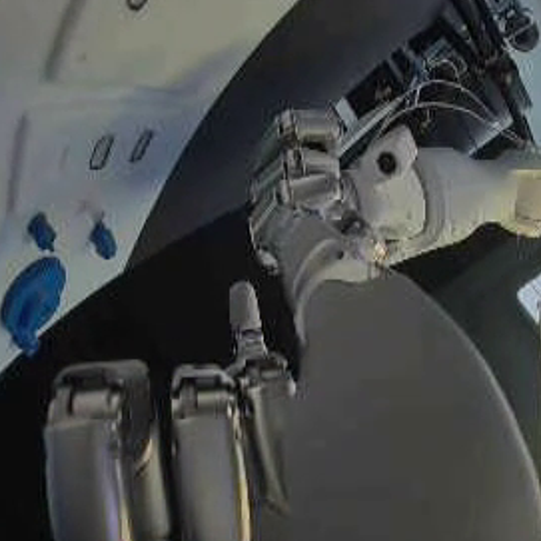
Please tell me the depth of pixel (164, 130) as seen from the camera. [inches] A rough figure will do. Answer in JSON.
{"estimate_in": 8}
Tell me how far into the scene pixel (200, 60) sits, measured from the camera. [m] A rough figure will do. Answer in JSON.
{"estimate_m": 0.17}
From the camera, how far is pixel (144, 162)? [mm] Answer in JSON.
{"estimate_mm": 214}
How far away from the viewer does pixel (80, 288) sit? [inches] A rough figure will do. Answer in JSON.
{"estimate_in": 10}
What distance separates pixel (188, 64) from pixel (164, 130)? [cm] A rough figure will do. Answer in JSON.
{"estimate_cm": 5}
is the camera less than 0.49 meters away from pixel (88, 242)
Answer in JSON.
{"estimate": true}
